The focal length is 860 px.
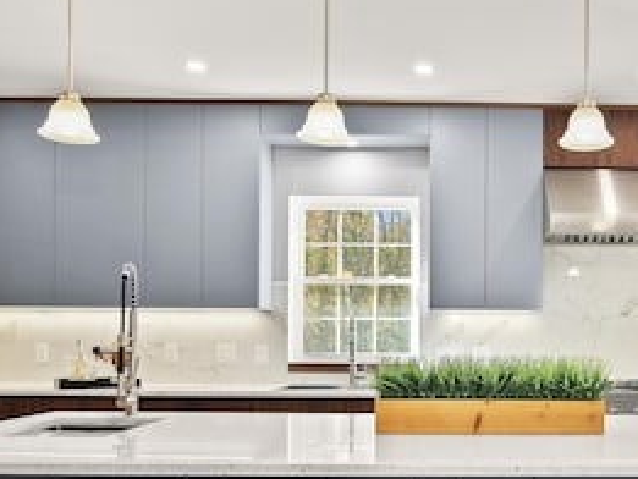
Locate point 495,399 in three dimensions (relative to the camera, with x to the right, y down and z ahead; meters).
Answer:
(0.51, 0.46, 2.42)

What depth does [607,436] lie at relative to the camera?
2.35 m

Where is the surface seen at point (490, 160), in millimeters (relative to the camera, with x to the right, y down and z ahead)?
(974, -450, 4903)

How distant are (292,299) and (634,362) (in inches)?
83.6

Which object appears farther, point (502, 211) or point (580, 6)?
point (502, 211)

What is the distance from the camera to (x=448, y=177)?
491cm

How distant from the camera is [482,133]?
16.2ft

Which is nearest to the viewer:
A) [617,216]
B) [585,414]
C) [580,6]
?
[585,414]

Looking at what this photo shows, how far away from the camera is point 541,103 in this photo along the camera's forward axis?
4.87 meters

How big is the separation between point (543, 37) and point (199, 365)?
2.82 m

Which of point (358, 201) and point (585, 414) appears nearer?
point (585, 414)

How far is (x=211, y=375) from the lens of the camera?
17.6ft

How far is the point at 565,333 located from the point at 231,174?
7.10ft

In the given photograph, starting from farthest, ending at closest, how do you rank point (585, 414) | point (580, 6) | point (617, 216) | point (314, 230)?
1. point (314, 230)
2. point (617, 216)
3. point (580, 6)
4. point (585, 414)

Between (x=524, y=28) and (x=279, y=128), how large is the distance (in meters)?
1.75

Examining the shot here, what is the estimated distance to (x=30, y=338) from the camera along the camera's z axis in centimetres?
555

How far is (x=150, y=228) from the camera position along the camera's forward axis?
16.9 feet

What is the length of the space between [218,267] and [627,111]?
2.49 meters

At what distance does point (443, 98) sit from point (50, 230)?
2.32m

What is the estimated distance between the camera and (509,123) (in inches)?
194

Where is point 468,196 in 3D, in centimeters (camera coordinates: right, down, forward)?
(85, -24, 489)

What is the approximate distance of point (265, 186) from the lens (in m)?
5.11
